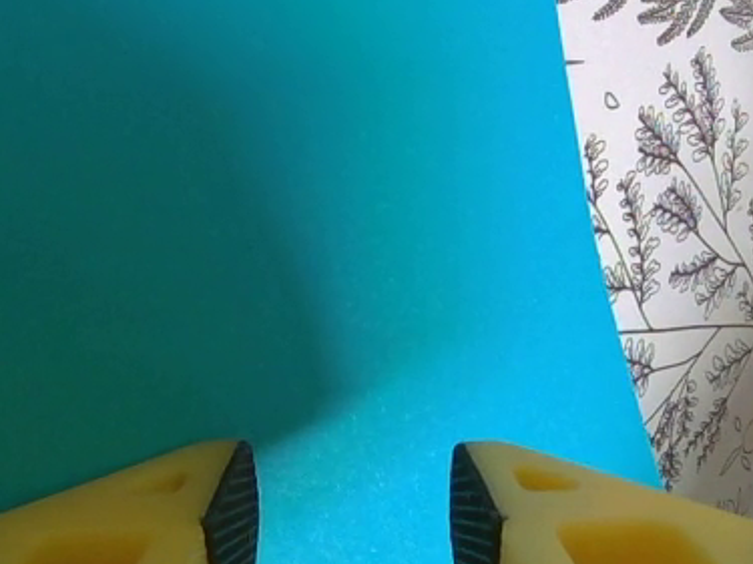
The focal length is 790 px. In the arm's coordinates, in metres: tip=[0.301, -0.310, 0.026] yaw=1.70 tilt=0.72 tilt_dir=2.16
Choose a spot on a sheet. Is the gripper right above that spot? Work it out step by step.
Sheet: pixel (153, 111)
Spot straight below the gripper: (310, 448)
Offset right in the image ≈ -0.020 m
Offset up in the image ≈ 0.044 m
Image right, in the arm's axes = (cos(yaw), sin(yaw)) = (cos(1.70), sin(1.70)) = (-0.129, 0.992)
Image up, in the arm's axes = (-sin(yaw), cos(yaw)) = (-0.992, -0.129)
Move = offset right × image right + offset up × image up = -0.020 × (-0.129, 0.992) + 0.044 × (-0.992, -0.129) = (-0.041, -0.026) m
Goal = tip + move = (0.301, -0.310) + (-0.041, -0.026) = (0.260, -0.336) m
Length of the move = √((-0.041)² + (-0.026)²) = 0.049 m
Lined up (within 0.02 m)? 0.049 ≥ 0.02, so no
